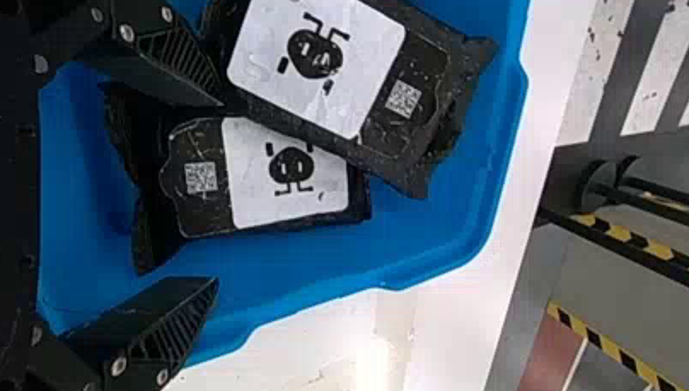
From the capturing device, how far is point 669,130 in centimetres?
232.8

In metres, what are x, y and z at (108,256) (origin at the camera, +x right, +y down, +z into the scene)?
(-0.106, 0.028, 0.167)

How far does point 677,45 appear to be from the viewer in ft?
6.39

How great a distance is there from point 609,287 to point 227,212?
2461mm

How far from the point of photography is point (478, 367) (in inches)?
18.63

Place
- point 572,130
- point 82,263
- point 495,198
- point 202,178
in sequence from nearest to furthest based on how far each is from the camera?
point 82,263, point 202,178, point 495,198, point 572,130

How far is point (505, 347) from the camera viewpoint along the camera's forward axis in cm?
232.6

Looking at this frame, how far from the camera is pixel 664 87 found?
206.6 cm

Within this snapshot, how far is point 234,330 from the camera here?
170mm

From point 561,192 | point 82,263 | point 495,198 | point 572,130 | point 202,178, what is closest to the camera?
point 82,263

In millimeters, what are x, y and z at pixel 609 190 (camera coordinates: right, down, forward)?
(1455, -29, 1985)

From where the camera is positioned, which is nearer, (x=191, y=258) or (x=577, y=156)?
(x=191, y=258)

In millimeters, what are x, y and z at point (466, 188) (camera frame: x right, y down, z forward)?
(76, -4, 228)

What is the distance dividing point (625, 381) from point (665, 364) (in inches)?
124.19

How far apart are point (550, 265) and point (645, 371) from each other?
0.69 m

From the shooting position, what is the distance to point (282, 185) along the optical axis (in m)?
0.20

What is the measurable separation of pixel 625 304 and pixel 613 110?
1056 mm

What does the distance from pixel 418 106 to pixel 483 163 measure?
0.06m

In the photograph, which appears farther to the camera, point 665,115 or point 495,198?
point 665,115

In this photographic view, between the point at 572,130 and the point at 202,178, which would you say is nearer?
the point at 202,178

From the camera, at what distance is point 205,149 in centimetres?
17.6

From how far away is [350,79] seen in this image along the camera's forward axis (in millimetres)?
173

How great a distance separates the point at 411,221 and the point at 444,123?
0.08 meters
